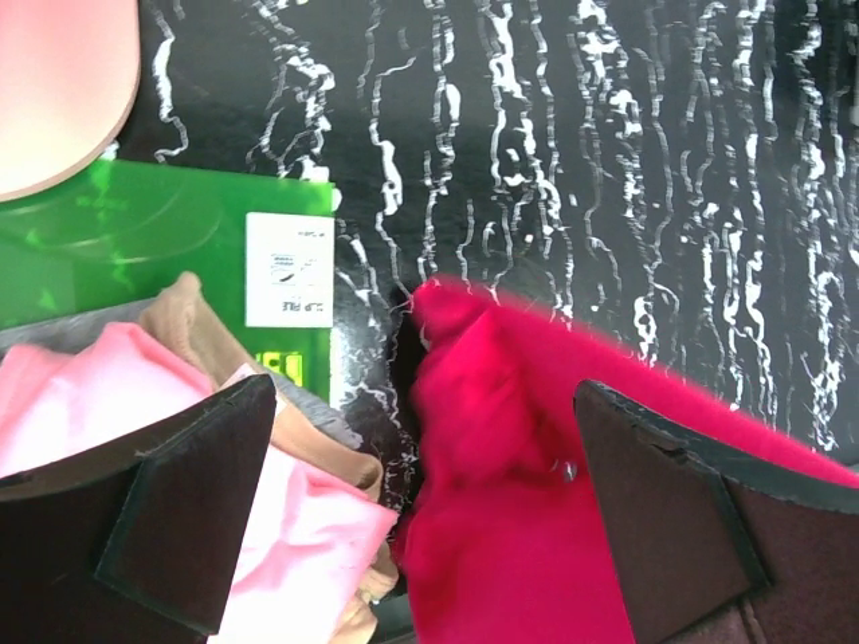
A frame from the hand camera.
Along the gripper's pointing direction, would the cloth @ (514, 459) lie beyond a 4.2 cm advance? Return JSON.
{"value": true}
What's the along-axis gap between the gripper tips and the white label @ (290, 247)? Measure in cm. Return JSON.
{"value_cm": 17}
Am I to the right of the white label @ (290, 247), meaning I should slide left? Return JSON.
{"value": true}
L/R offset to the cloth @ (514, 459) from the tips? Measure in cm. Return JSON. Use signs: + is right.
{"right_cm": 5}
